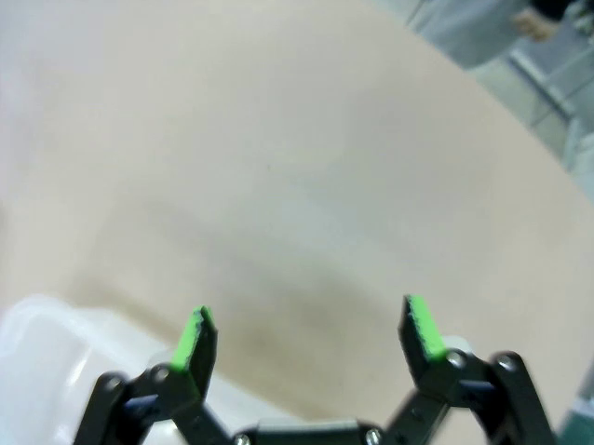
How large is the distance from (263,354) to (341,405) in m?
0.080

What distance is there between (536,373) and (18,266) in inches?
20.74

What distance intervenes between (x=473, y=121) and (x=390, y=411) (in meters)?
0.278

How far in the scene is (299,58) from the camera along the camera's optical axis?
10.73 inches

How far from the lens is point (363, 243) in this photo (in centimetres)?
26.2

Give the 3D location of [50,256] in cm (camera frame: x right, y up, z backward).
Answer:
(-21.1, -2.8, -23.4)

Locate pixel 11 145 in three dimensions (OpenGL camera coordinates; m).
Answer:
(-0.277, 0.076, -0.236)

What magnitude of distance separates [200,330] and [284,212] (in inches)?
5.89

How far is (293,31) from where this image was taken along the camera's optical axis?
0.275m

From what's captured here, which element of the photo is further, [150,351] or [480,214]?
[480,214]

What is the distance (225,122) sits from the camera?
0.851ft

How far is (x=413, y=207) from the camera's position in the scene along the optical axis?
0.269 metres

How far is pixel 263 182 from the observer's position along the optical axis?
25.8cm

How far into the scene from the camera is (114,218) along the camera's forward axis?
0.243 metres

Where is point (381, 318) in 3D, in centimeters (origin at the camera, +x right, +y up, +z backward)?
(6.8, -7.7, -25.8)

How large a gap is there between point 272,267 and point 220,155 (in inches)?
3.77

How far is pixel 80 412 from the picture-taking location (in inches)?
8.79

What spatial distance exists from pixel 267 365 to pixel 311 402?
0.049 m

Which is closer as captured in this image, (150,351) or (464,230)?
(150,351)

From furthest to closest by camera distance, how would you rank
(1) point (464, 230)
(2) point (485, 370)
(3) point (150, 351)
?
(1) point (464, 230)
(3) point (150, 351)
(2) point (485, 370)

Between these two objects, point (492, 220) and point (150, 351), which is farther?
point (492, 220)

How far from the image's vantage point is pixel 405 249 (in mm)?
265

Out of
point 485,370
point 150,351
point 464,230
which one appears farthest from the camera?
point 464,230
